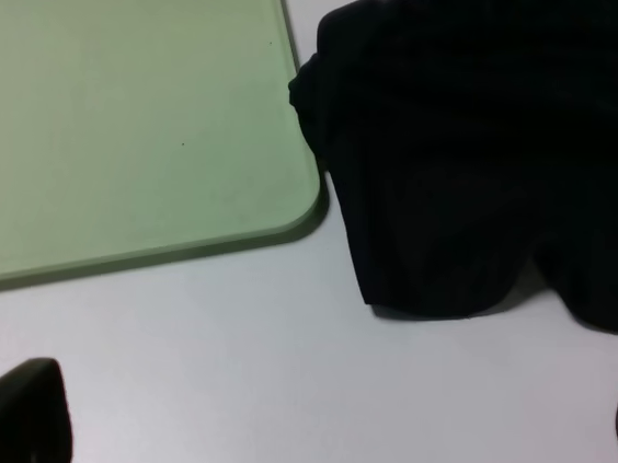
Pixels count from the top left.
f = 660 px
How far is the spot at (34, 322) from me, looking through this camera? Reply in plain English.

The depth is 39.8 cm.

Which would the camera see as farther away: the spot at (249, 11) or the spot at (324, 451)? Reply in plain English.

The spot at (249, 11) is further.

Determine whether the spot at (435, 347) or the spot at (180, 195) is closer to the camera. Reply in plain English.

The spot at (435, 347) sits closer.

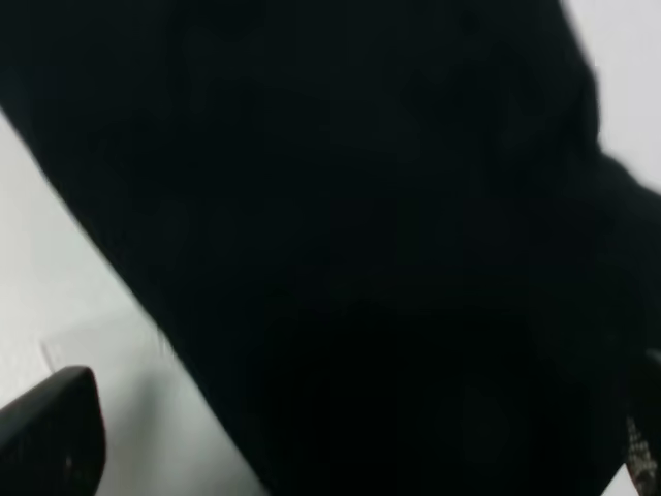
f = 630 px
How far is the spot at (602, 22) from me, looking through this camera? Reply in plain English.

The depth is 31.8 cm.

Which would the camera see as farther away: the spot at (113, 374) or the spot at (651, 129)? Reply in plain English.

The spot at (651, 129) is further.

